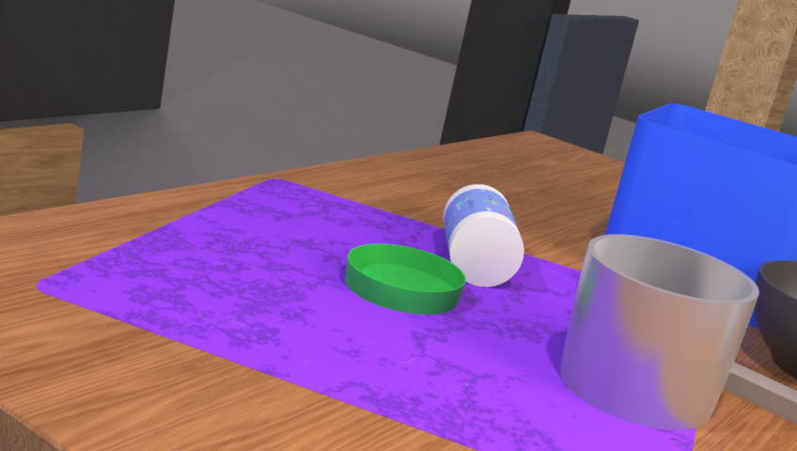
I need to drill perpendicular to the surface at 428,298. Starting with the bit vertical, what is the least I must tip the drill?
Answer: Approximately 86°.
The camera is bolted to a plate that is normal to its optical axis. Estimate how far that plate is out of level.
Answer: Approximately 72°.
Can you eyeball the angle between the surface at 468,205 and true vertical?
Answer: Approximately 54°.
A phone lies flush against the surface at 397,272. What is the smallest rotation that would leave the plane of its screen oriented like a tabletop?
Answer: Approximately 0°.
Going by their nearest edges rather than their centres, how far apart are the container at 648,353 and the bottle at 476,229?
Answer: Approximately 10.4cm.
